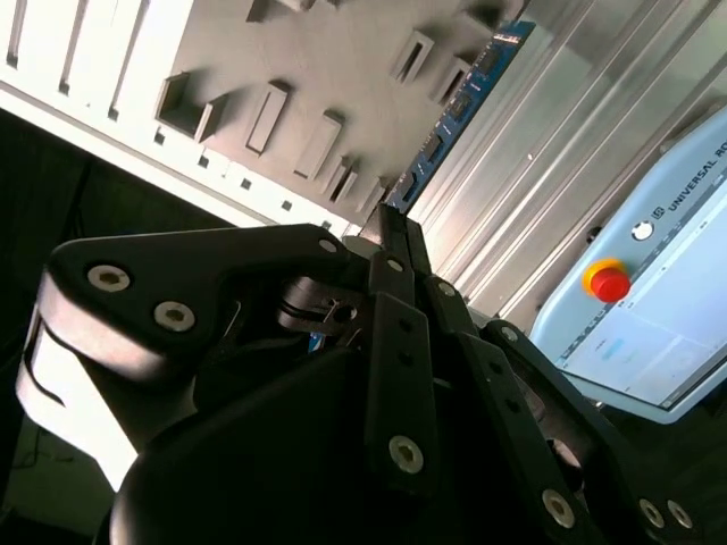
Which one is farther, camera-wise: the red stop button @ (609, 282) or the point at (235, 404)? The red stop button @ (609, 282)
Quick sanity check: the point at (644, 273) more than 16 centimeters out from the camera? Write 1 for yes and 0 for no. 1
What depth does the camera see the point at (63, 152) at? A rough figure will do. 117 centimeters
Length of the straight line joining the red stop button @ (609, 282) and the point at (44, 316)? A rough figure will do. 39 centimeters
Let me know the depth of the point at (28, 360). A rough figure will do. 8 centimeters
